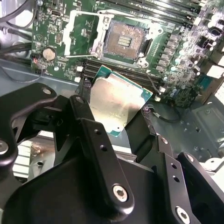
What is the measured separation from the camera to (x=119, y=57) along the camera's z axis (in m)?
0.308

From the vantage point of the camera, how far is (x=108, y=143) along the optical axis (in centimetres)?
8.6

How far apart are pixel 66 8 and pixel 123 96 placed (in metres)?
0.193

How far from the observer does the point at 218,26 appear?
0.286 m

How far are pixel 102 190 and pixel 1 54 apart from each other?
0.329 meters

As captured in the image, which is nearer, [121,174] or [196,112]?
[121,174]

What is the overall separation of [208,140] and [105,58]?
198mm

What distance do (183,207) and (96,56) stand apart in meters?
0.266

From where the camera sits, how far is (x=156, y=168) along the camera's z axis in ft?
0.327

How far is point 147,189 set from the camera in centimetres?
8.3

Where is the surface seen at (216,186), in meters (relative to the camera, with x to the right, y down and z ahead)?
(0.056, 0.040, 0.103)

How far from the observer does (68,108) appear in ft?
0.357

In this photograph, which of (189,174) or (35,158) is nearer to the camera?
(189,174)

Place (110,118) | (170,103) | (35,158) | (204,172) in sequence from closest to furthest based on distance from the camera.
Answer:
1. (204,172)
2. (110,118)
3. (170,103)
4. (35,158)

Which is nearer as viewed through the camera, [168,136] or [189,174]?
[189,174]

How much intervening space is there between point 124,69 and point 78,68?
7.9 centimetres

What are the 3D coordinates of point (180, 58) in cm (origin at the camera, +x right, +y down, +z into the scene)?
(11.3, -8.9, 31.3)

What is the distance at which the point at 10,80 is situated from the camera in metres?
0.281

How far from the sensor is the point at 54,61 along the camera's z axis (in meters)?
0.307

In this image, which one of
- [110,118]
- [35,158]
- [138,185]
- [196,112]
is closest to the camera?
[138,185]

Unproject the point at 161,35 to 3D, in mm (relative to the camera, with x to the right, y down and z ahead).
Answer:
(76, -118, 290)

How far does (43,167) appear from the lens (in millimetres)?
429

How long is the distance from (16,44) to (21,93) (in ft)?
0.858
